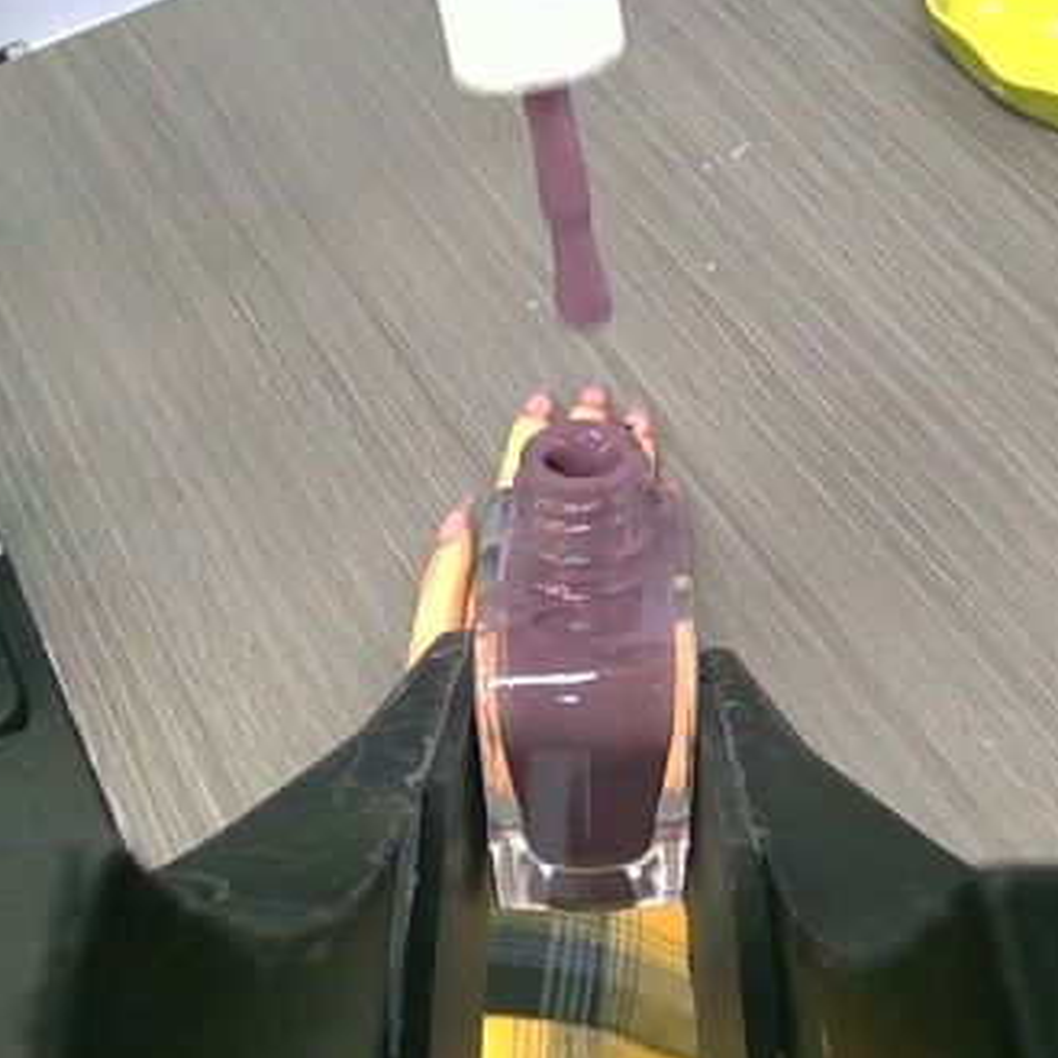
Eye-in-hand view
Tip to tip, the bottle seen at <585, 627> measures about 4.7 cm.
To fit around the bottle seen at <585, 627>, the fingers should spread 1.9 cm.
